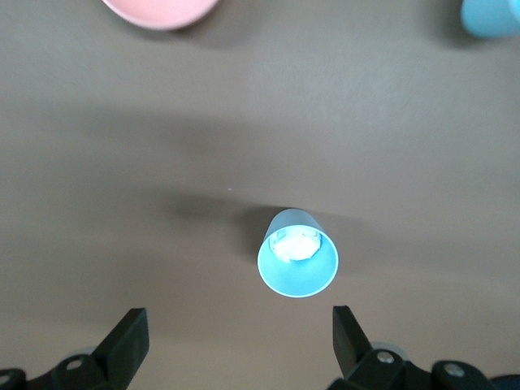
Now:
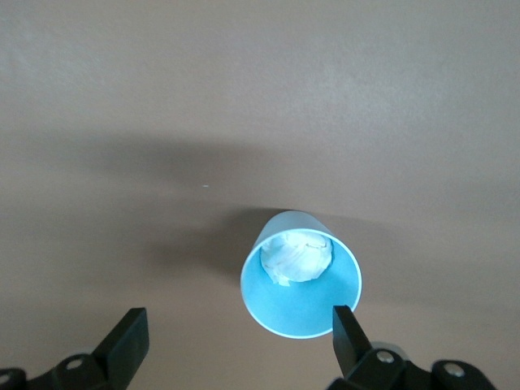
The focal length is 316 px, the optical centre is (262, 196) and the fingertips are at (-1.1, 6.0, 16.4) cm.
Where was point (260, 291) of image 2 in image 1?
[269, 264]
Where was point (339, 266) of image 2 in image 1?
[324, 250]
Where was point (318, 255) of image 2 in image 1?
[310, 242]
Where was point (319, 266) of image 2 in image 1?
[311, 249]
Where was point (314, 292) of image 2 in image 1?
[306, 268]
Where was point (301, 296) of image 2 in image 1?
[297, 270]
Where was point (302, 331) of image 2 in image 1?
[298, 290]
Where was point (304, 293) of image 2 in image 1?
[300, 268]
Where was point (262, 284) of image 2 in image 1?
[269, 260]
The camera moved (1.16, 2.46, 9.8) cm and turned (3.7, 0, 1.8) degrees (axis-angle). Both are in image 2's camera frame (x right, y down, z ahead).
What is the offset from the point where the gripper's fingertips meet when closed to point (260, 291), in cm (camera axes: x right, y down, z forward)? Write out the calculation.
In image 1: (269, 264)
Lens distortion: small
With the camera's turn undone = (269, 264) rotated by (-3.7, 0, -1.8) degrees = (272, 285)
Parallax in x = 272 - 260 = 12 px
Pixels from centre = 272 - 262 = 10 px
Depth = (focal length · move right - pixels from centre · move ahead) / parallax = (316 · 1.16 - 10 · 9.8) / 12 = (366.56 - 98) / 12 = 268.56 / 12 = 22.4 cm
Right of the camera = (x - centre x) · depth / focal length = (260 - 262) · 22.4 / 316 = -0.1 cm
Down from the camera = (y - centre y) · depth / focal length = (291 - 196) · 22.4 / 316 = 6.7 cm
Offset = (right, down, depth) - fingertips = (-0.1, 6.7, 22.4) - (-1.1, 6.0, 16.4) = (1.0, 0.7, 6.0) cm
Between the fingers? no
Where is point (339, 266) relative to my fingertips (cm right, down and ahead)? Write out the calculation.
In image 1: (324, 250)
Lens distortion: small, but the shift is too small to rely on once the turn is undone
Depth by eye ≈ 23.4 cm
Right of the camera = (x - centre x) · depth / focal length = (339 - 262) · 23.4 / 316 = 5.7 cm
Down from the camera = (y - centre y) · depth / focal length = (266 - 196) · 23.4 / 316 = 5.2 cm
Offset = (right, down, depth) - fingertips = (5.7, 5.2, 23.4) - (-1.1, 6.0, 16.4) = (6.8, -0.8, 7.0) cm
Between the fingers? no
